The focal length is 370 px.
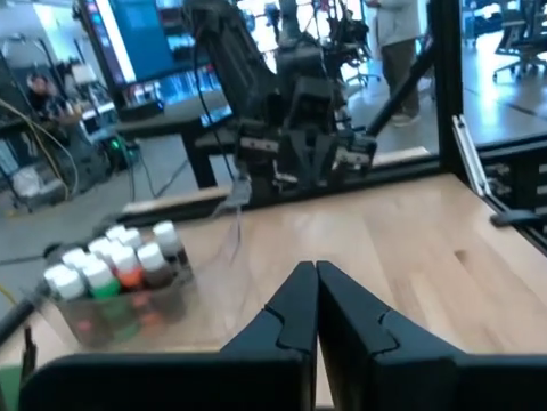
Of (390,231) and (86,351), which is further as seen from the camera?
(390,231)

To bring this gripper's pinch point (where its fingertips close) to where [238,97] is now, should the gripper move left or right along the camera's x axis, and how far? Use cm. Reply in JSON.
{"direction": "left", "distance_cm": 7.1}

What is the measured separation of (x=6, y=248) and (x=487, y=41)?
5546 millimetres

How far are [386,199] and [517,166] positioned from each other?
25.7 cm

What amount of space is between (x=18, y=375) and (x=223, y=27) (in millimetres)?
539

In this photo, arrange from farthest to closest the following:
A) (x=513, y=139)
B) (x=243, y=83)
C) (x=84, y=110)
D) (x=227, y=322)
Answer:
1. (x=84, y=110)
2. (x=513, y=139)
3. (x=243, y=83)
4. (x=227, y=322)

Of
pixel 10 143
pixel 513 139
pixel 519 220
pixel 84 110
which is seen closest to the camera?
pixel 519 220

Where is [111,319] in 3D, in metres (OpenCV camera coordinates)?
(-0.186, 0.130, 0.422)

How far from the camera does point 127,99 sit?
130.5 cm

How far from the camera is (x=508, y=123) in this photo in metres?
3.057

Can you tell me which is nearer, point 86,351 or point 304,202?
point 86,351

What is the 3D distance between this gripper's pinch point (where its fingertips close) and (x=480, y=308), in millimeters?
347

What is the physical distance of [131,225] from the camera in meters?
0.779

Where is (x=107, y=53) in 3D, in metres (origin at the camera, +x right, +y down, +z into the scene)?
(-0.500, -0.459, 1.117)

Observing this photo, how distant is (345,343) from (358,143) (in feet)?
1.420

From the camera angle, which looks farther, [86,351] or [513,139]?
[513,139]

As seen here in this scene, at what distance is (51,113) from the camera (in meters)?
4.221

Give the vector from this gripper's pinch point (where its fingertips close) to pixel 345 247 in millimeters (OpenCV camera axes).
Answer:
(95, 41, 432)

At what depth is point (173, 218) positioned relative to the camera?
0.764 meters

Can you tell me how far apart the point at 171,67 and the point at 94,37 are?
26.9 centimetres

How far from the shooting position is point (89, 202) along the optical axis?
3891 mm

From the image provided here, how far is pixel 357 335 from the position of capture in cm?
6.5

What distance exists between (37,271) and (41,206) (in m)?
1.776

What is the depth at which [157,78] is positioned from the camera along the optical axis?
1.259m

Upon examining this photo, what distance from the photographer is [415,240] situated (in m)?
0.515

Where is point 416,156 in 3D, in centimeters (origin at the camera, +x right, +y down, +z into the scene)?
(28.8, -9.7, 73.9)

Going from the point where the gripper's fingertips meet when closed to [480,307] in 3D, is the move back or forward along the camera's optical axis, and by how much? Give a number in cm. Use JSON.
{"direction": "forward", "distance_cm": 26.9}
